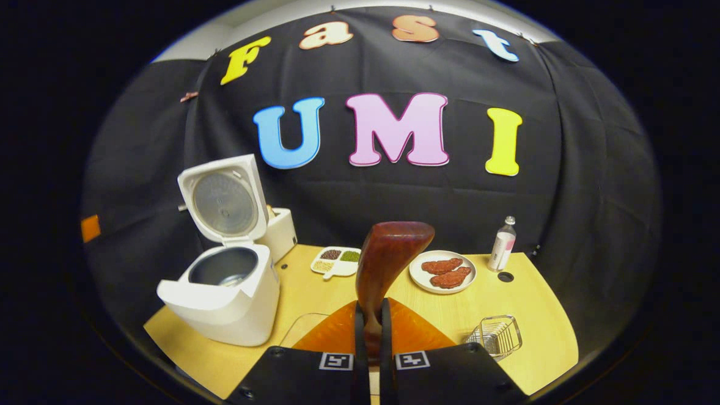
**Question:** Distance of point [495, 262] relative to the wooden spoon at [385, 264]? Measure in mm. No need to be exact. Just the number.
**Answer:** 549

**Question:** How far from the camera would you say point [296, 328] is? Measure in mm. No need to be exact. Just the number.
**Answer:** 335

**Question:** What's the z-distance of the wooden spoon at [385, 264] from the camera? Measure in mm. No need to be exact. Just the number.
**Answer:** 94

